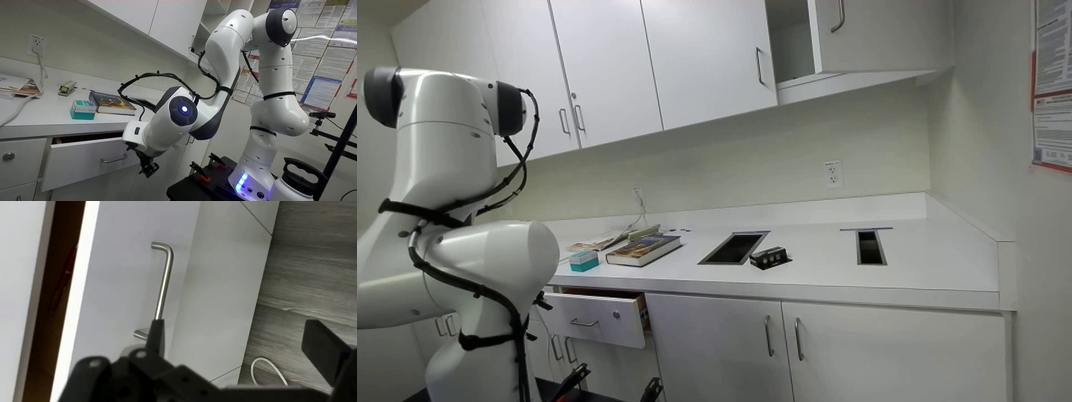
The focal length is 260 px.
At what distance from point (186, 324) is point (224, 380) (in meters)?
0.379

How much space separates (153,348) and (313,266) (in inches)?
34.72

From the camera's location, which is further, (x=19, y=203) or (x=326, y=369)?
(x=19, y=203)

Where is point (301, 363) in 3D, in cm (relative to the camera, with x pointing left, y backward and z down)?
(-42.1, -87.3, 21.4)

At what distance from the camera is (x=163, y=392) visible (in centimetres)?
9.3

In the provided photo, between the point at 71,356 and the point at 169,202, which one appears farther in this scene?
the point at 169,202

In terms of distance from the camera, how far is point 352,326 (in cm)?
80.0

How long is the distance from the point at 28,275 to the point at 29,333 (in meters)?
0.059

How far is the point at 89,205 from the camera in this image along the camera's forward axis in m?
0.229

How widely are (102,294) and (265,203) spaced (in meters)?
0.660

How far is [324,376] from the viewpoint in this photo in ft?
0.437

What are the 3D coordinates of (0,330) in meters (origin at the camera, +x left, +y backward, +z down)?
(0.159, -0.234, 0.026)

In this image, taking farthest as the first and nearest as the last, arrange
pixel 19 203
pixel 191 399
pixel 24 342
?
pixel 24 342 > pixel 19 203 > pixel 191 399

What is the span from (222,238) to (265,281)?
0.450 metres

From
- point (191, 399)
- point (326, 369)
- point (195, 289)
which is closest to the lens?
point (191, 399)

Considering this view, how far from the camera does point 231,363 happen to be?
0.815 metres

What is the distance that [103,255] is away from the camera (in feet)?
0.783

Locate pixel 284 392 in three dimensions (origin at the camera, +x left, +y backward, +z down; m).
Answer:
(-0.039, -0.093, 0.033)

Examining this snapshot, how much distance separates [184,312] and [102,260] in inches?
10.50

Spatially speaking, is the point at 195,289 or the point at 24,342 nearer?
the point at 24,342

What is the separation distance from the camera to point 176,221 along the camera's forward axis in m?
0.317

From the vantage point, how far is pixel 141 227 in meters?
0.270

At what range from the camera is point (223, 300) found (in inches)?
25.22
